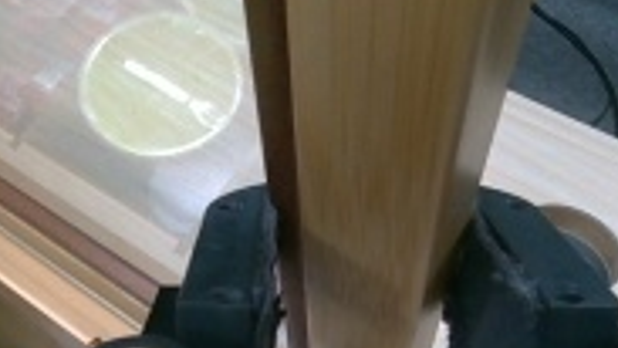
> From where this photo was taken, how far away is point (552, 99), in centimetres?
Depth: 142.6 centimetres.
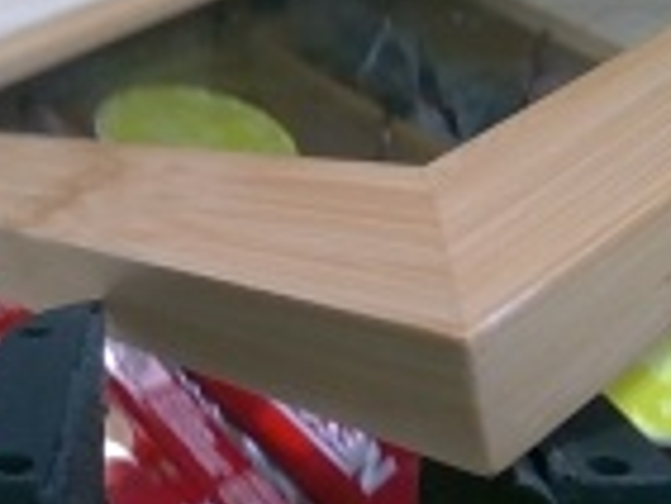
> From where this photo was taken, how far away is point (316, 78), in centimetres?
Depth: 30.3 centimetres.
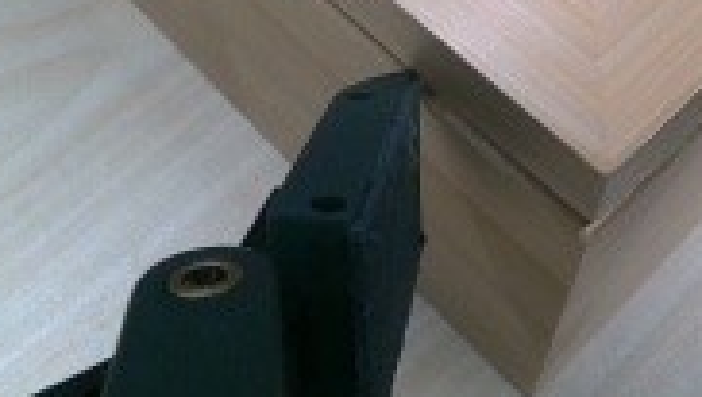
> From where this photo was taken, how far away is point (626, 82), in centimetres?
Depth: 8.0 centimetres.
